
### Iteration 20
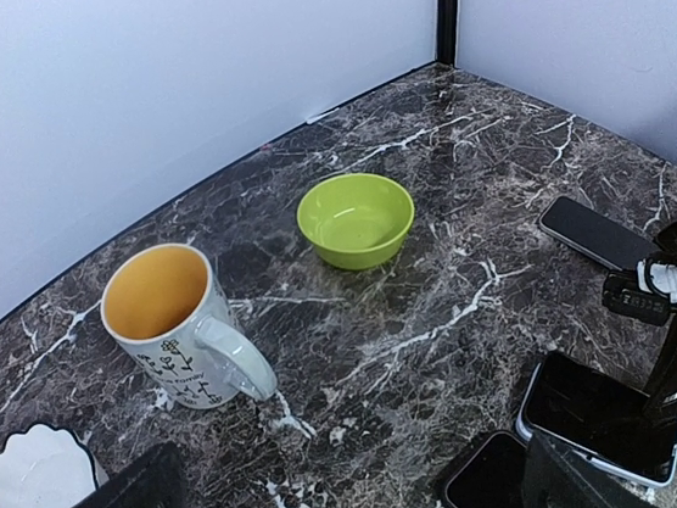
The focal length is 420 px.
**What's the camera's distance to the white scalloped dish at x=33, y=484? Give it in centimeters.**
26.9

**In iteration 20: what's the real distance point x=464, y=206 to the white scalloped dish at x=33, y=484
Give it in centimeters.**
53.7

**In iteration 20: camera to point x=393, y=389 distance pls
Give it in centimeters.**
33.0


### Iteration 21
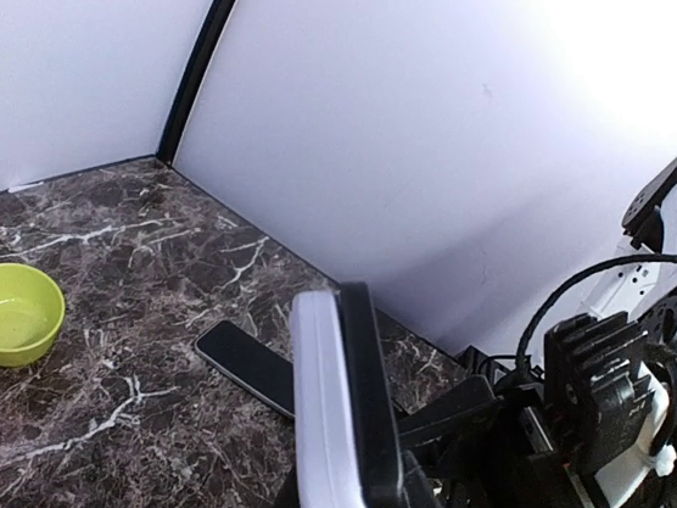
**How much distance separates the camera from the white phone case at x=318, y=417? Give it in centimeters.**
7.6


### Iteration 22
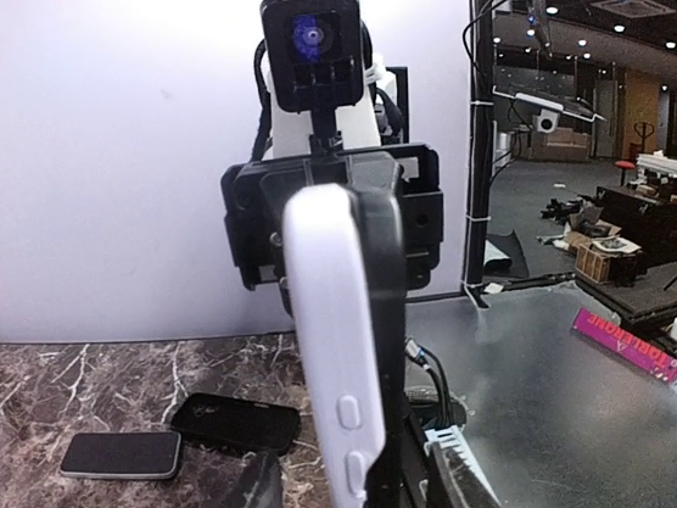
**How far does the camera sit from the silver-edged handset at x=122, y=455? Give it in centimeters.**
39.0

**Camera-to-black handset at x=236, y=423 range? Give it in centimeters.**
45.6

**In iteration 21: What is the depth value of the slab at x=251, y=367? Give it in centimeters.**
45.9

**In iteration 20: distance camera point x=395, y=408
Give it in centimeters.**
31.8

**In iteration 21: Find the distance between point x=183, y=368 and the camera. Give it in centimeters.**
41.8

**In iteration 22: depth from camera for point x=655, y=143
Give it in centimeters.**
491.5

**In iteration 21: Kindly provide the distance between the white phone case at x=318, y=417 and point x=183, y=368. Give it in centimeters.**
39.1

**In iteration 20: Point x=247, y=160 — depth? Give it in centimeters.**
57.3

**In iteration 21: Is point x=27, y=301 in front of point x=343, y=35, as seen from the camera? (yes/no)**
yes

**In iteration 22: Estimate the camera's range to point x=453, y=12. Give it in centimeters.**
60.0

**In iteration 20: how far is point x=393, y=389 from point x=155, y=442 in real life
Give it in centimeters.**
21.0

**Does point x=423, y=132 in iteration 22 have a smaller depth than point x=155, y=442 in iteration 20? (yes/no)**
no

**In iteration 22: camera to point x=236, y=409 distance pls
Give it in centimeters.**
48.1

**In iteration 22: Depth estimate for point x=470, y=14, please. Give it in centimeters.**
60.2

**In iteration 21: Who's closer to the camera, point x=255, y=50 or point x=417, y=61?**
point x=417, y=61

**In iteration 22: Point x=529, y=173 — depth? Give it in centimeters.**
539.0

